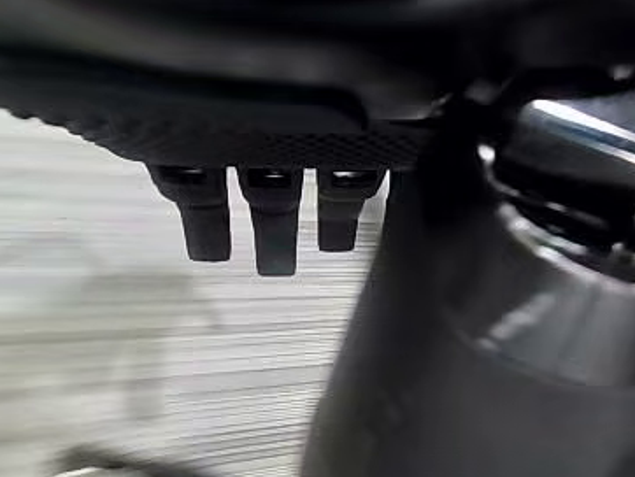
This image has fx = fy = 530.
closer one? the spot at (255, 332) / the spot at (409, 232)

the spot at (409, 232)

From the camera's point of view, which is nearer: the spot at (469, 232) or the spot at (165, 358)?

the spot at (469, 232)

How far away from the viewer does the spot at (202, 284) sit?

67.3 centimeters

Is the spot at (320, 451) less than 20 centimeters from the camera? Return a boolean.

true

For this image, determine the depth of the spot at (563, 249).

6.8 centimeters

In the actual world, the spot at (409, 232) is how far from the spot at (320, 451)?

4.6 centimeters

